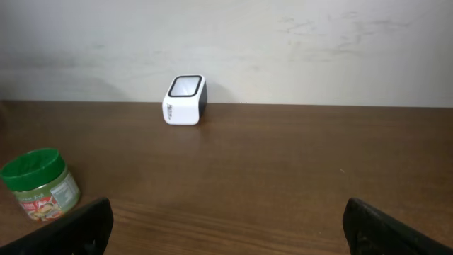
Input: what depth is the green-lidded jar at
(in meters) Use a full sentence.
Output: The green-lidded jar is at a depth of 0.291m.
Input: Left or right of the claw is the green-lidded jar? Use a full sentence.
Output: To grasp the green-lidded jar, the jaws have to slide left.
